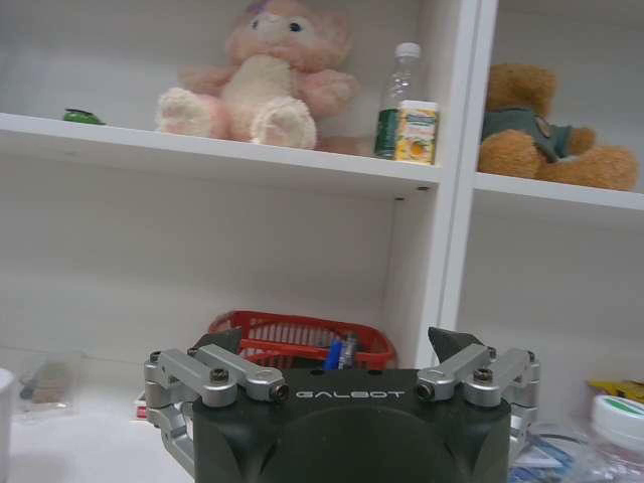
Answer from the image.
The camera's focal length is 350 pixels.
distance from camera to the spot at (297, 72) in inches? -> 18.1 inches.
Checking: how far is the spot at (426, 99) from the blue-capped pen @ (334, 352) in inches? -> 12.9 inches.
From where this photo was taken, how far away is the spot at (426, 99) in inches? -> 17.2 inches.
